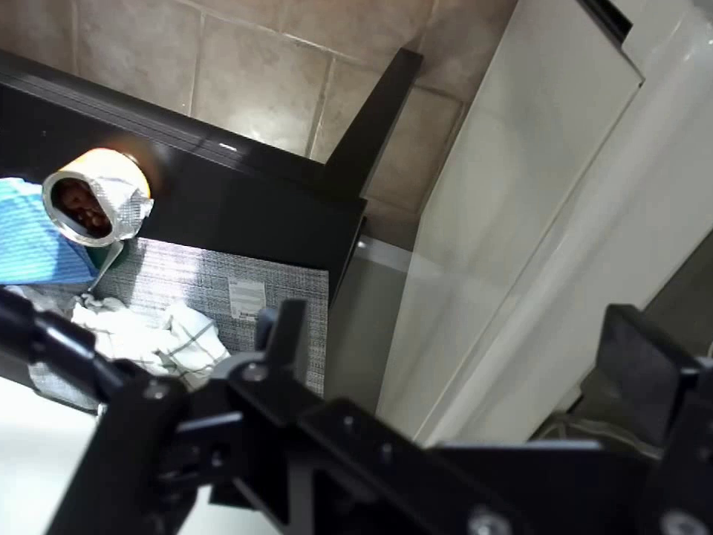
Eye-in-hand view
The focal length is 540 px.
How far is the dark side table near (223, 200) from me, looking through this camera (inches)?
23.4

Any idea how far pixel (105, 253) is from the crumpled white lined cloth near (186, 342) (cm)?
14.6

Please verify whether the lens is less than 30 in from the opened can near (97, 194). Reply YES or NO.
YES

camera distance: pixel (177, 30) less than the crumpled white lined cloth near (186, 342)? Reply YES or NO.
NO

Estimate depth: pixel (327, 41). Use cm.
119.5

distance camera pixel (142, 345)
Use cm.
68.8

